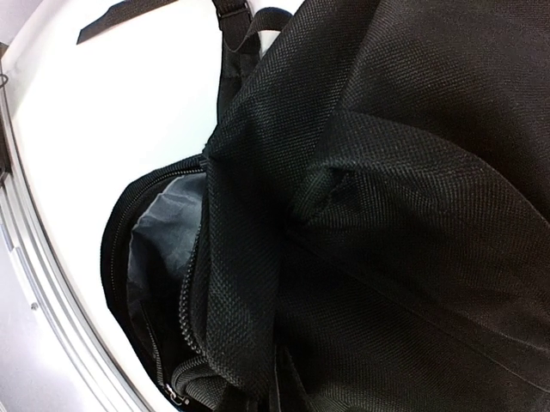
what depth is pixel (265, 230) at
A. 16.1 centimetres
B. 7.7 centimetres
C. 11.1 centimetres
C
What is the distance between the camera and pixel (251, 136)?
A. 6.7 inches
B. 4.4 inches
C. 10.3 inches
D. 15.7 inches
B
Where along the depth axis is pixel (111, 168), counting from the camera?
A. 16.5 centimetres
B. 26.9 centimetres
B
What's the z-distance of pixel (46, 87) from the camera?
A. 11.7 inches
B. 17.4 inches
A
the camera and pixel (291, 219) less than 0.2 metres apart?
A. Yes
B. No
A
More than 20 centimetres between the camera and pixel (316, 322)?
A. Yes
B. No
B
